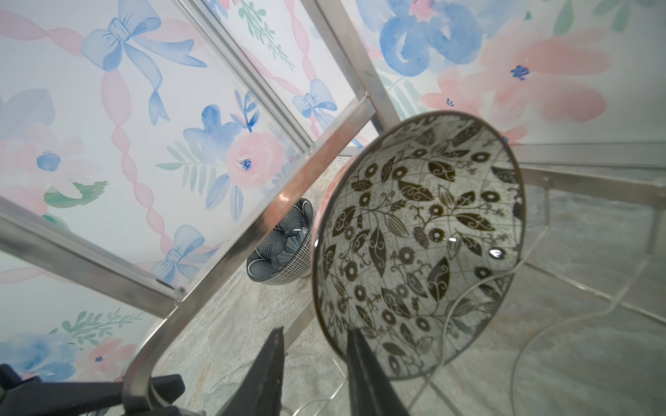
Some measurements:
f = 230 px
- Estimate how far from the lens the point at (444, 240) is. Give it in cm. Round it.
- 15 cm.
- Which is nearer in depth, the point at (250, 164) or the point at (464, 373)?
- The point at (464, 373).
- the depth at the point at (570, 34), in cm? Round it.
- 16 cm.
